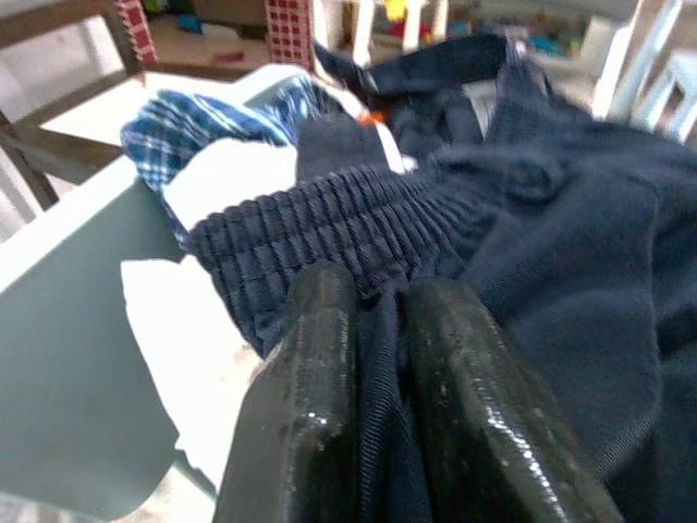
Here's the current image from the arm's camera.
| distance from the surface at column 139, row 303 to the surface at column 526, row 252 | 14.0cm |
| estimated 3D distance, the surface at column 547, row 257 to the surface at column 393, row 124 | 16.5cm |
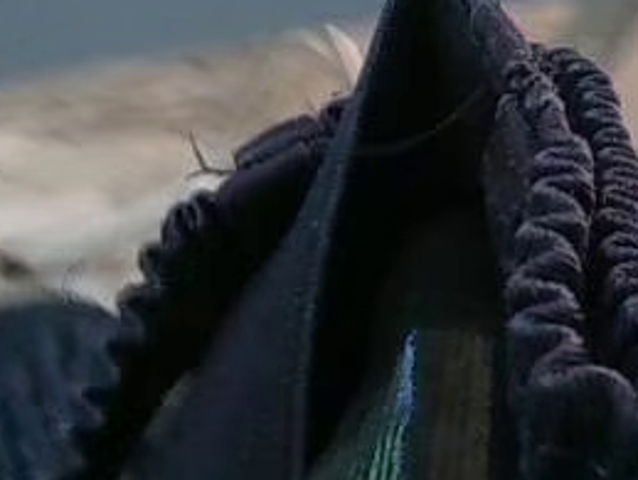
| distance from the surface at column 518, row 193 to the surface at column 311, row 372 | 2.0cm |
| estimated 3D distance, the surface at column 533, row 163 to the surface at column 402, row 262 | 1.2cm |
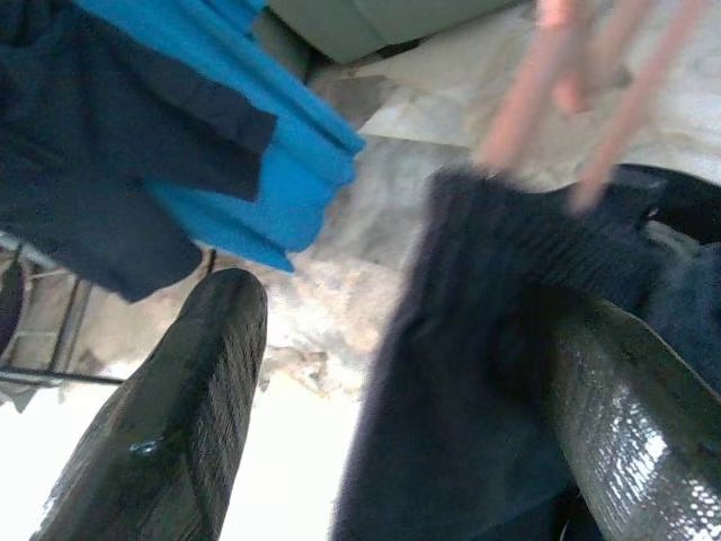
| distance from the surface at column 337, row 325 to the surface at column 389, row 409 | 89.1cm |
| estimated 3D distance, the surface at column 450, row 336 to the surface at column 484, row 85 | 100.0cm |
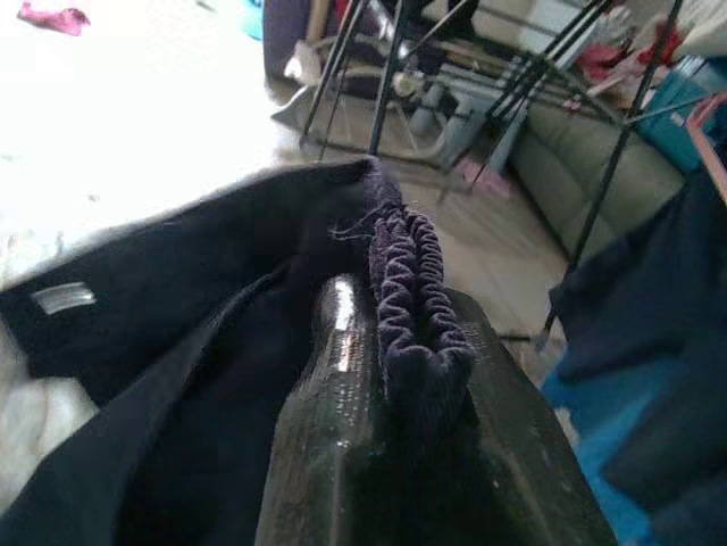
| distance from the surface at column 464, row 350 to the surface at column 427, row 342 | 0.7cm |
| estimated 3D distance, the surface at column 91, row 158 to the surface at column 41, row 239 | 27.9cm |
